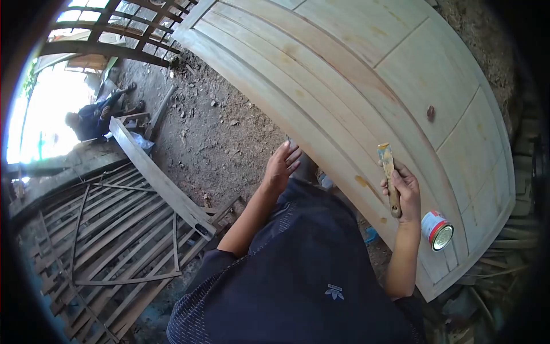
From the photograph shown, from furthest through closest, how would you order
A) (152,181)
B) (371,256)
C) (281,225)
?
(371,256), (152,181), (281,225)

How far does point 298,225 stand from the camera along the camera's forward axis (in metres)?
0.333

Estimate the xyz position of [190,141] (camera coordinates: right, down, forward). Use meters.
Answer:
(-0.881, -0.360, 1.592)

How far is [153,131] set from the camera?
5.471ft

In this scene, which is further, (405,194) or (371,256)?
(371,256)

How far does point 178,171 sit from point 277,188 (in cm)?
168.1

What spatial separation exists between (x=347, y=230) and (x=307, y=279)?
0.606ft

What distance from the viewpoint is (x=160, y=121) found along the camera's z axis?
5.287ft

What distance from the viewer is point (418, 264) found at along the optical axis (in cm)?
47.5

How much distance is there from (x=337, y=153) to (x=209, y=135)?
1.334 m

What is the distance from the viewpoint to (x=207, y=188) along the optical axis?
165.4cm

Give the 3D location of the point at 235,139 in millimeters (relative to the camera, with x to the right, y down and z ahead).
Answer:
(-357, -322, 1449)

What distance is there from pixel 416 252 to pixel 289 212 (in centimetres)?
33.5

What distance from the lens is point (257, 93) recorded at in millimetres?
491

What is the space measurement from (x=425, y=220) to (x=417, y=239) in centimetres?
25.0

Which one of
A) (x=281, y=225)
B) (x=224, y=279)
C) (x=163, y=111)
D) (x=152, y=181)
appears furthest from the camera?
(x=163, y=111)

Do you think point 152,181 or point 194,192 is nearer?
point 152,181

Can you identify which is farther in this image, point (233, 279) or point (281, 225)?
point (281, 225)

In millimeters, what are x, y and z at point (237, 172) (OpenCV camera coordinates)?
(-357, -47, 1536)

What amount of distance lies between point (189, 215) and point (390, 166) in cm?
126.7

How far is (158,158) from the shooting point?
184.8 cm

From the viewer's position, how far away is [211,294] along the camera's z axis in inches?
7.22

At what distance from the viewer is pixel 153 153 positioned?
1791mm
